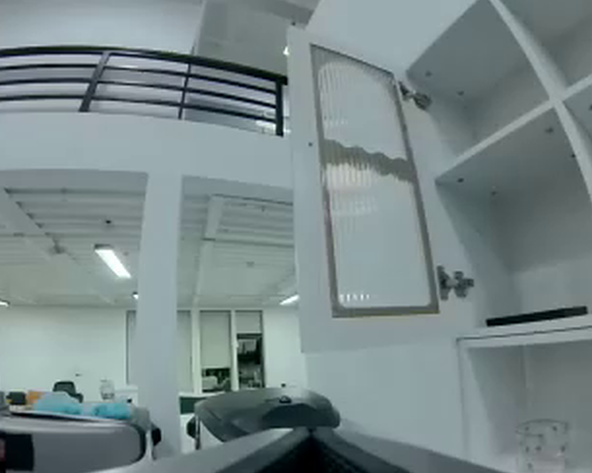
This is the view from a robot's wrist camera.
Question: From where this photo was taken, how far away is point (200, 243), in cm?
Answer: Roughly 316.2 centimeters

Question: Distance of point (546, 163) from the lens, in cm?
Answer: Roughly 46.1 centimeters

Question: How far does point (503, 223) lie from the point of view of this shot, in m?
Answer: Roughly 0.605 meters

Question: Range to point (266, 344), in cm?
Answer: Roughly 479.7 centimeters

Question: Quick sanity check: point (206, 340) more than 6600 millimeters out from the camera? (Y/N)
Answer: N

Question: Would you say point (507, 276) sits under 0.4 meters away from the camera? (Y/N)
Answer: N

